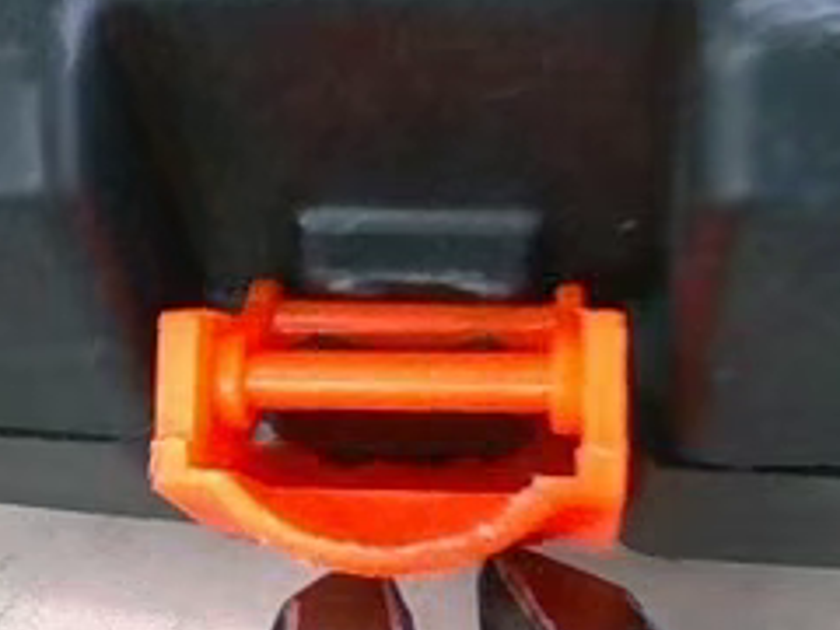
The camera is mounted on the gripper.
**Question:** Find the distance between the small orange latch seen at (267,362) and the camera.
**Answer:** Judging by eye, the small orange latch seen at (267,362) is 80 mm from the camera.

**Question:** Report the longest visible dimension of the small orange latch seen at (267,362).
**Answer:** Taking its longest dimension, the small orange latch seen at (267,362) measures about 26 mm.

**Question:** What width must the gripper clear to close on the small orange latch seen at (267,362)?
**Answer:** The small orange latch seen at (267,362) is approximately 16 mm in width.

